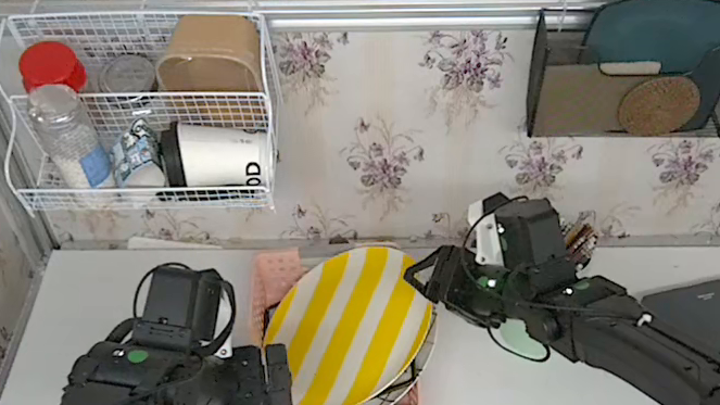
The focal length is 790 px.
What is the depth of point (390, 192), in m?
1.208
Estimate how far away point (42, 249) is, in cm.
123.5
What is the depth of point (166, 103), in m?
0.945
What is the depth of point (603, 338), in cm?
69.9
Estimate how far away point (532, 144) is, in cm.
115.6
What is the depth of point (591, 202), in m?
1.228
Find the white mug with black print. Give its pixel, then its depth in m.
(190, 153), 0.950 m
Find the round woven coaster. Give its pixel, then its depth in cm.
(651, 105), 99.1 cm
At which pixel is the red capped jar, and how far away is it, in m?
(40, 64), 0.933 m
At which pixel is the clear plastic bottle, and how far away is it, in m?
(61, 129), 0.876 m
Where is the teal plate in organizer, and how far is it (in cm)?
(633, 35), 93.9 cm
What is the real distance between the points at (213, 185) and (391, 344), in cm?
29.2
